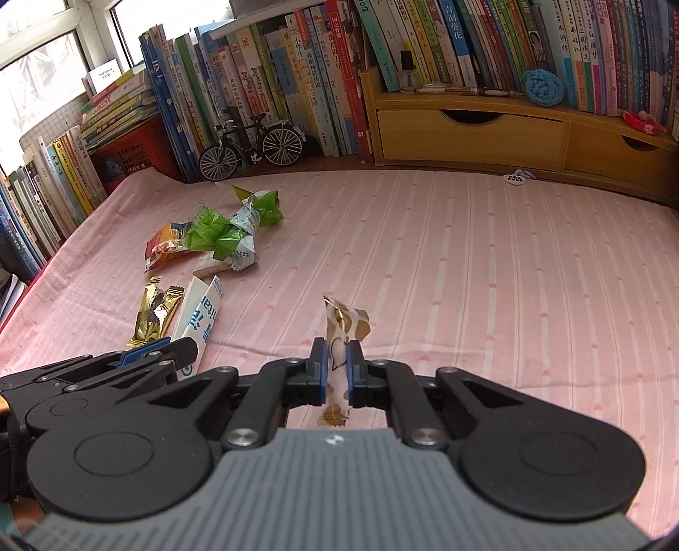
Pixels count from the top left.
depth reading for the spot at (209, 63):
14.8 inches.
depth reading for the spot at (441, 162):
14.7 inches.
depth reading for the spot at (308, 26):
12.8 inches.
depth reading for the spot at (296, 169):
17.9 inches.
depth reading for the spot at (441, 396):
3.2 inches.
